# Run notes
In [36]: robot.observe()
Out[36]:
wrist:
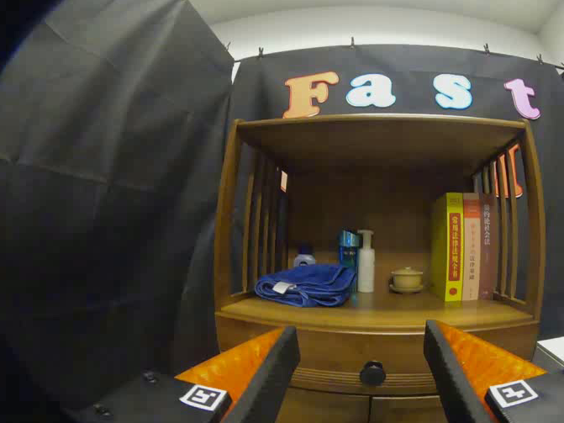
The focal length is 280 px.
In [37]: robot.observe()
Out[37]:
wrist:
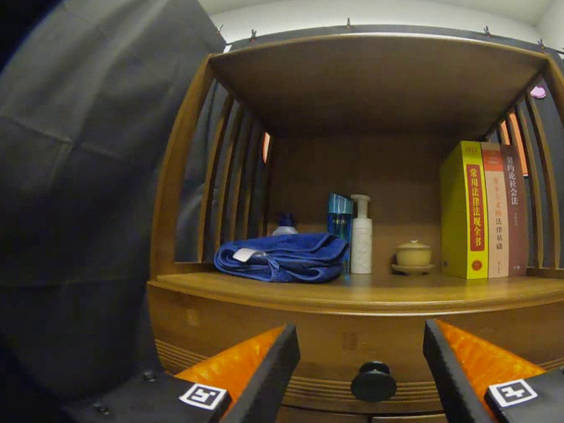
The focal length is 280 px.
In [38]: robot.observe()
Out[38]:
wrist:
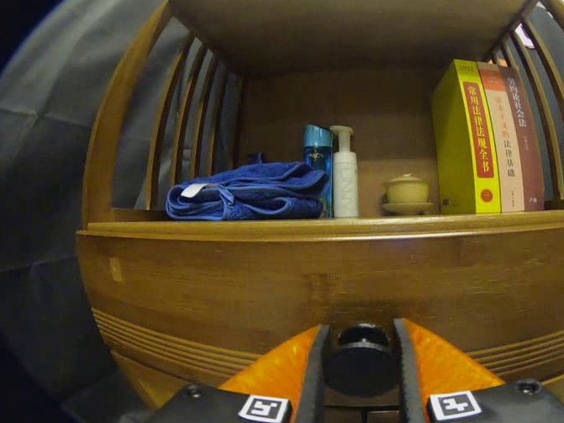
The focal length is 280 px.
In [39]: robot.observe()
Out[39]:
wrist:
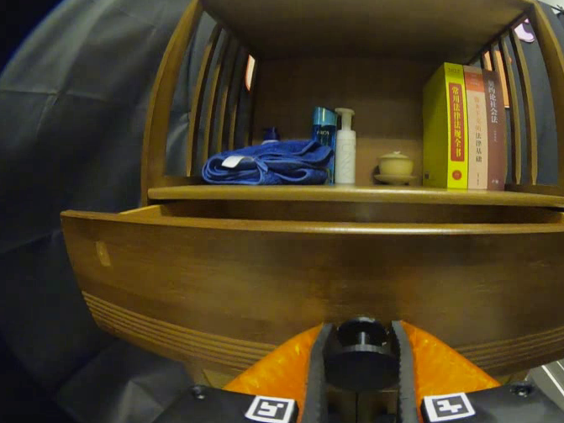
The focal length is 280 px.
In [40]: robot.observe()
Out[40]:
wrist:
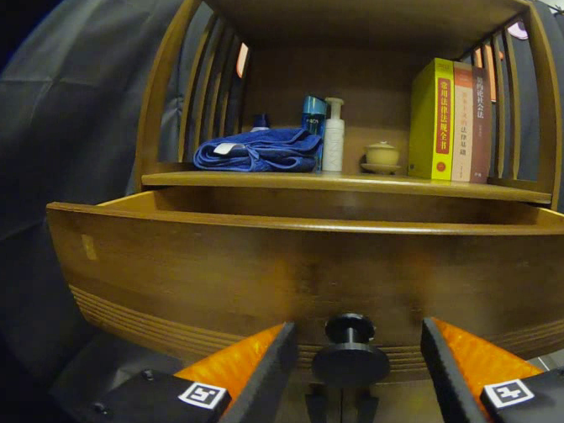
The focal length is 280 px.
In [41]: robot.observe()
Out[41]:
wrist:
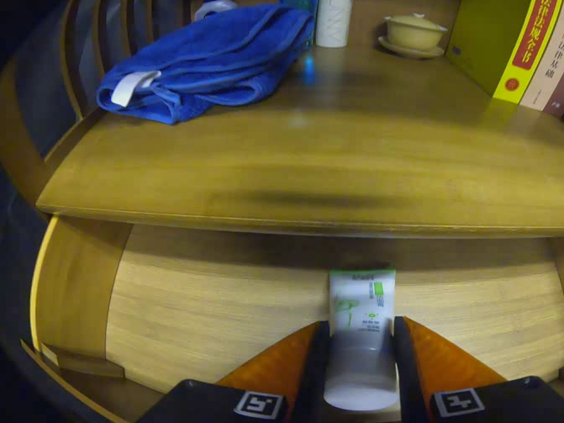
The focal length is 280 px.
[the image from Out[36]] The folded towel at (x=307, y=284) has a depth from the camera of 55.1 cm.
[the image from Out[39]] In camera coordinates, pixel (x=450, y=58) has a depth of 49.3 cm.
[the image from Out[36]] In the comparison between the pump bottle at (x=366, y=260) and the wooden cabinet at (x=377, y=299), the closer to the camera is the wooden cabinet.
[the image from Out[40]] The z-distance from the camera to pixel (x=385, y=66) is 58.5 cm.
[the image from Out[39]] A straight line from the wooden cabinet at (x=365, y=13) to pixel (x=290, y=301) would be 56.5 cm long.
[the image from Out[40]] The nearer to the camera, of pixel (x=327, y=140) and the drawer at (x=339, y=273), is the drawer at (x=339, y=273).
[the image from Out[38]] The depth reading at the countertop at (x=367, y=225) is 15.3 cm.
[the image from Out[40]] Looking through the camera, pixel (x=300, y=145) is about 45.5 cm away.
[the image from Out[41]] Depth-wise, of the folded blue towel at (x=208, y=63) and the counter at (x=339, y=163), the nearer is the counter.
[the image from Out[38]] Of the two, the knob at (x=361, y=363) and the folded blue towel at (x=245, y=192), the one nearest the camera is the knob.
